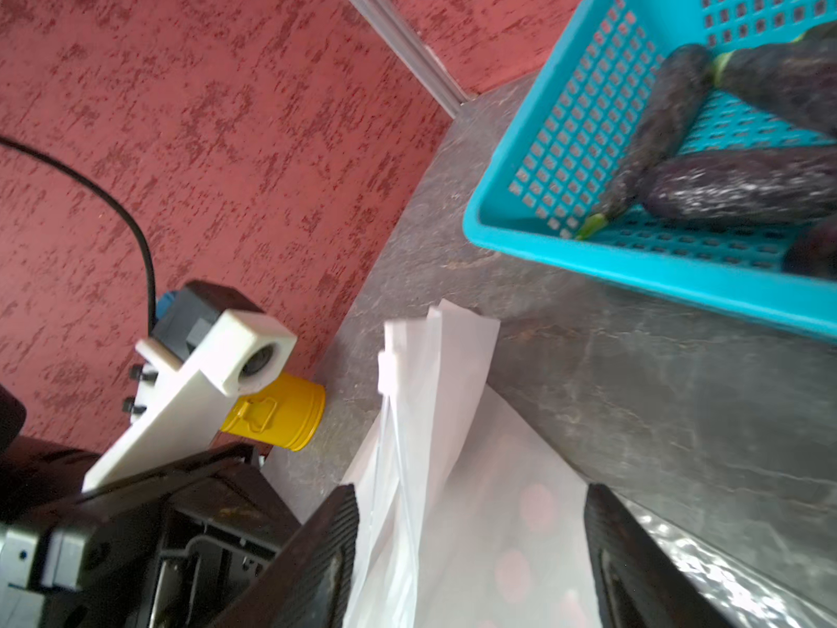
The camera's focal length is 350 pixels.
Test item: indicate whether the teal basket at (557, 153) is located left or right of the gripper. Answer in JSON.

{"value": "right"}

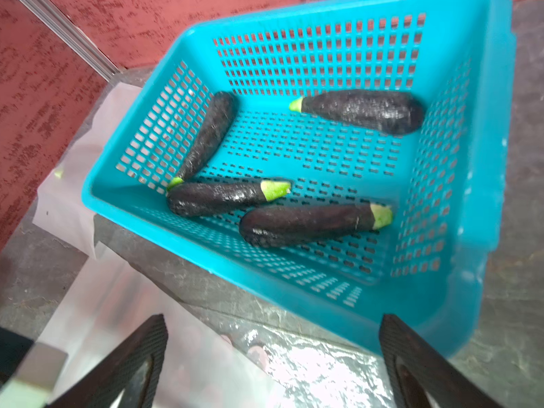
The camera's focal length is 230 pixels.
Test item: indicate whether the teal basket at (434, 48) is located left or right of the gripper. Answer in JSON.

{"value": "right"}

